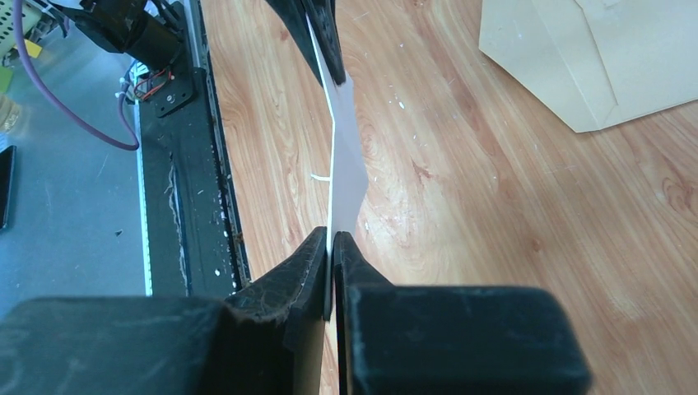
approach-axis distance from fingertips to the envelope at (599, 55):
19.1 cm
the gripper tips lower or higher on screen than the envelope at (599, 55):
lower
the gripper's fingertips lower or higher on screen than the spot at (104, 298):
higher
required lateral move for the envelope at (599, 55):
right
